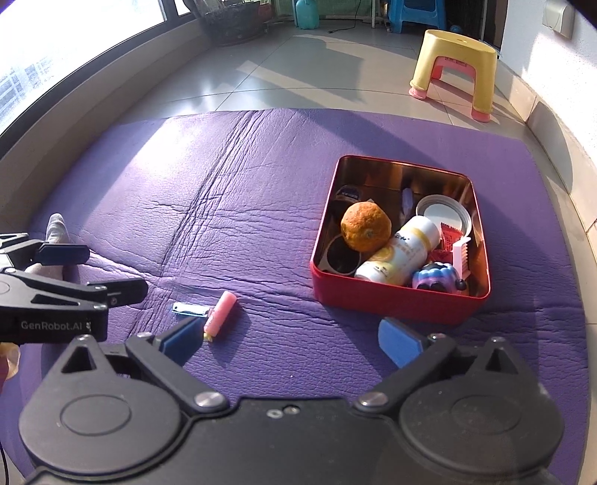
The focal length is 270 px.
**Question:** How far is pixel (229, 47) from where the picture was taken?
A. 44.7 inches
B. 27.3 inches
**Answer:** A.

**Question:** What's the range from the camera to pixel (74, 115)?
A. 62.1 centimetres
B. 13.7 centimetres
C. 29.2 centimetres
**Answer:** A.

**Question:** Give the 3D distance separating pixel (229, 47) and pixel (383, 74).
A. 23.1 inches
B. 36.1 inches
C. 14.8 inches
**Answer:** B.

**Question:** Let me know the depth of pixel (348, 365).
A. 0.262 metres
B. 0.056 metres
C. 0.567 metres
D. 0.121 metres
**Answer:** A.

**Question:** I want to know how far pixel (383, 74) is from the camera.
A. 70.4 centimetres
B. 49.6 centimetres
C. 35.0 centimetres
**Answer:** A.

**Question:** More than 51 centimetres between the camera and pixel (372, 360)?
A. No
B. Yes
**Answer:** A.

